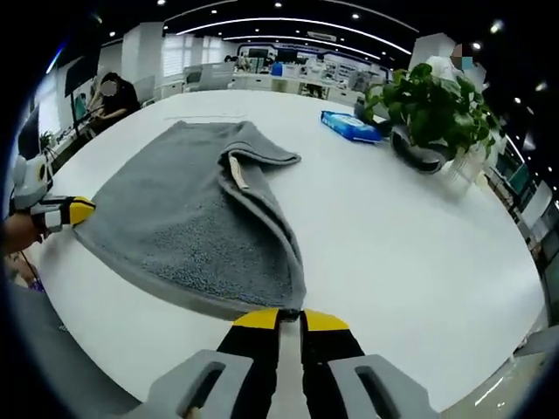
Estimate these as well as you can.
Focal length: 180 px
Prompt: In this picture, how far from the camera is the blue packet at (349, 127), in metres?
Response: That's 0.391 m.

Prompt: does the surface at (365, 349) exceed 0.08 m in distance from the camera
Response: yes

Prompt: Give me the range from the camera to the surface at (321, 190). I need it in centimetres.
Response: It's roughly 24.2 cm from the lens.

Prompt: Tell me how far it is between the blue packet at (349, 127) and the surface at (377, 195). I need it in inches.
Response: It's about 9.3 in.

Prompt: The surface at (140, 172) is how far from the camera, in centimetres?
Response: I'd estimate 22.6 cm.

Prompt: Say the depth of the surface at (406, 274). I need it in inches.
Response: The depth is 6.6 in.

